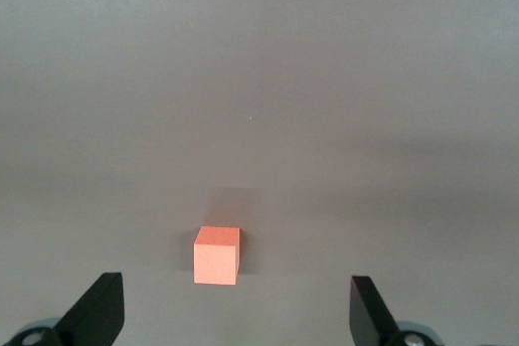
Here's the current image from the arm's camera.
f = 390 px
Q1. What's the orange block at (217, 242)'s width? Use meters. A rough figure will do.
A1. approximately 0.06 m

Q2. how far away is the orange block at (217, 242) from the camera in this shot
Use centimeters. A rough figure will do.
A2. approximately 57 cm

